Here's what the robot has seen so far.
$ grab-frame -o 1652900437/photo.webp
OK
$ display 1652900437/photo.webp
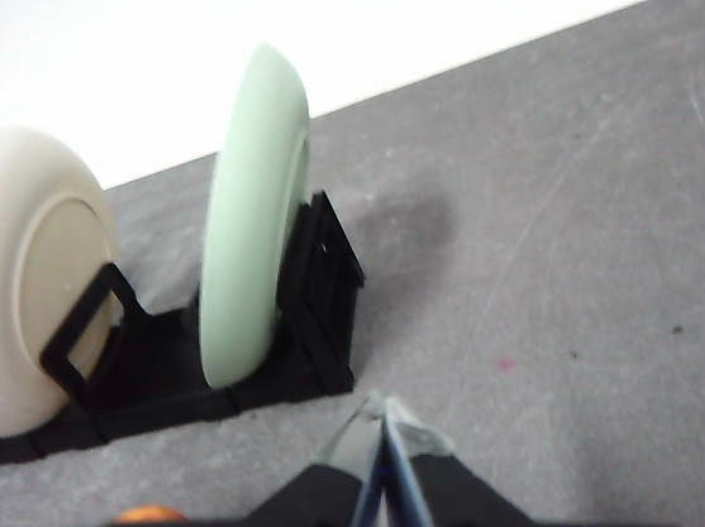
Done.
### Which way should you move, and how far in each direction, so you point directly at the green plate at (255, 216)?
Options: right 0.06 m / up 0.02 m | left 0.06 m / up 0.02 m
left 0.06 m / up 0.02 m

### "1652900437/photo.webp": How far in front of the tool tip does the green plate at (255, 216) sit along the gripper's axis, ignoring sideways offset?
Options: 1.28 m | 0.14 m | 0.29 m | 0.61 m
0.14 m

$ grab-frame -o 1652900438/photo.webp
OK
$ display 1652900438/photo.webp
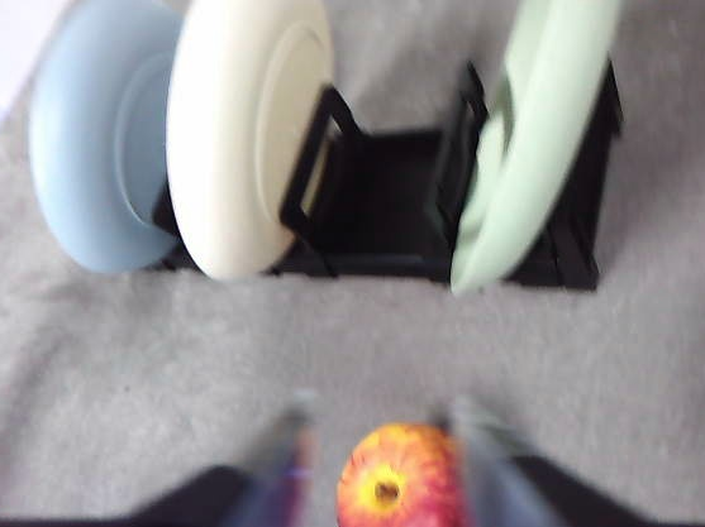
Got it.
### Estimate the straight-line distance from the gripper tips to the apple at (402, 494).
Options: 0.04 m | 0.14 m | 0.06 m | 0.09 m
0.14 m

